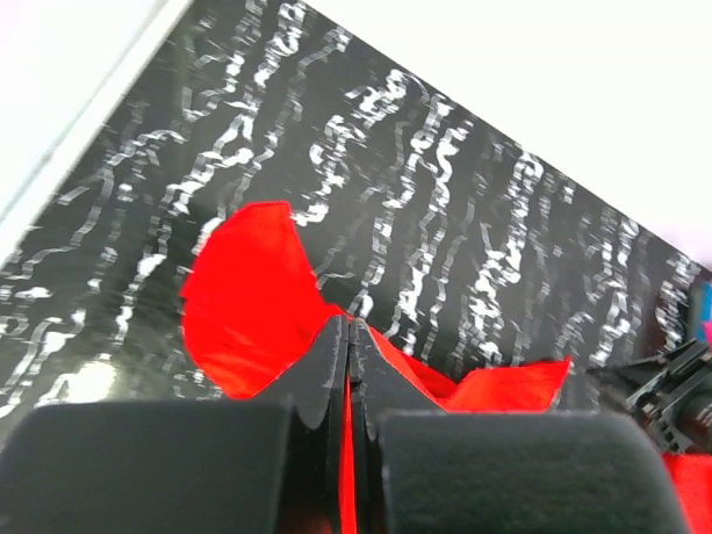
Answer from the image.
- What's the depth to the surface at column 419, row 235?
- approximately 23.1in
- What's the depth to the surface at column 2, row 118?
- approximately 15.2in
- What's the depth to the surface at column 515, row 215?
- approximately 25.8in
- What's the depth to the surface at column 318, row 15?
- approximately 23.8in
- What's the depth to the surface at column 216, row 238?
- approximately 19.1in
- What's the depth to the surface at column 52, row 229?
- approximately 17.2in
